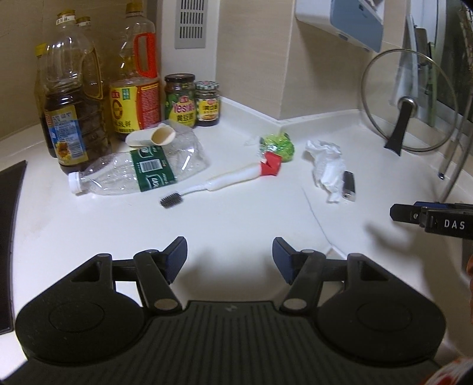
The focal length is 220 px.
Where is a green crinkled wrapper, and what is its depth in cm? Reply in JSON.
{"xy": [280, 144], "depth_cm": 38.2}
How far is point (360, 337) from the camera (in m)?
0.041
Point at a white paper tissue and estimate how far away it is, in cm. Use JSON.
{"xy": [329, 169], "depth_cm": 33.5}
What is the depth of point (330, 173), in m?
0.331
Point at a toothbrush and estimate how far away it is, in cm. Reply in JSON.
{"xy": [253, 170], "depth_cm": 34.2}
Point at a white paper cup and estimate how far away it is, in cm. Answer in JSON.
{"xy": [161, 135], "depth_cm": 34.3}
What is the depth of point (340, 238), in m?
0.259
